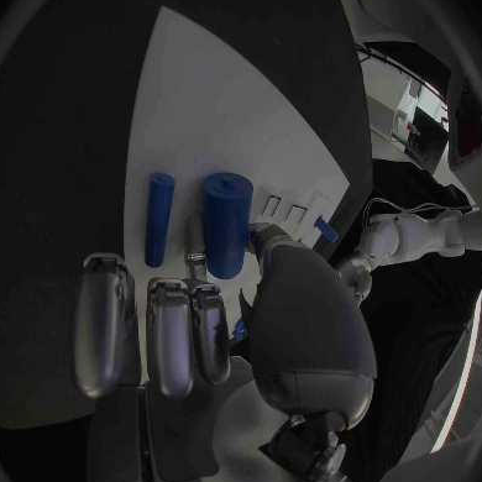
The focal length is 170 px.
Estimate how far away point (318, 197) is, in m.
0.23
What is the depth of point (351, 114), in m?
0.16
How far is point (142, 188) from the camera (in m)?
0.08
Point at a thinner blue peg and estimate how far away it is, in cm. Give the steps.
Pixel: (160, 219)
Edges: (154, 267), (163, 173)
Span in pixels = √((163 - 154)² + (267 - 173)²) = 94 px
Physical span ≈ 4.8 cm
Depth = focal length · physical span / span in pixels = 170 · 4.8 / 94 = 8.7 cm
